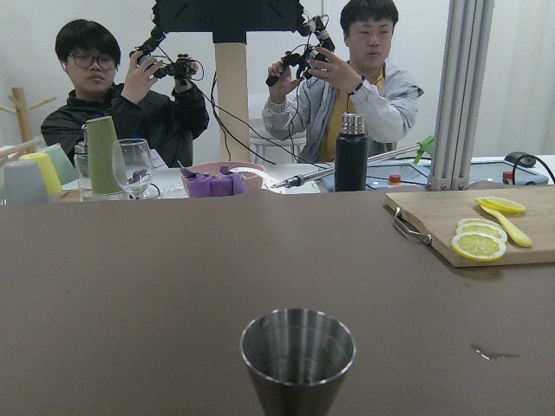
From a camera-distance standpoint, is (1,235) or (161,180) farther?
(161,180)

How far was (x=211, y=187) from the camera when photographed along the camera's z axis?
0.843m

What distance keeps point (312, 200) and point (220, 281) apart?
30.0 centimetres

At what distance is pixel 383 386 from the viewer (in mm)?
296

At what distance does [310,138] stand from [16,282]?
1380 mm

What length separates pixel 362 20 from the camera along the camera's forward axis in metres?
1.454

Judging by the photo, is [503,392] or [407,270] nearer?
[503,392]

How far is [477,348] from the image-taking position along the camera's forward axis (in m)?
0.333

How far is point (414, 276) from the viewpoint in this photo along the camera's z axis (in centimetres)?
44.8

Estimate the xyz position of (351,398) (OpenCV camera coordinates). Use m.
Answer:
(0.052, 0.133, 0.285)

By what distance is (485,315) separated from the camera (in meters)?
0.376

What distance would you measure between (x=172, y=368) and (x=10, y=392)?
0.116 metres

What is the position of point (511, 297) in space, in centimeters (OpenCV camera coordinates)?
(23.4, 8.8, 40.4)

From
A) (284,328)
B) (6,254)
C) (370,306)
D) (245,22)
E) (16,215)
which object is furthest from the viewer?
(245,22)

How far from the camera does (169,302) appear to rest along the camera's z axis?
404 millimetres

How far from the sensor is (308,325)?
0.623 ft

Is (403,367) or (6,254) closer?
(403,367)

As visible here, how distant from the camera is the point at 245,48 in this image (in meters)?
1.216

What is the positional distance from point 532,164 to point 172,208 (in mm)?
1204

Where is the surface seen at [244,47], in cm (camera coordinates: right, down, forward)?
(-10.2, -49.1, 121.3)

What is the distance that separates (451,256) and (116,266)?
394 mm

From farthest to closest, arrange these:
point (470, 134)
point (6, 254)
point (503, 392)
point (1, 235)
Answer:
point (470, 134) > point (1, 235) > point (6, 254) > point (503, 392)

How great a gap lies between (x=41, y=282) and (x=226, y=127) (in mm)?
900
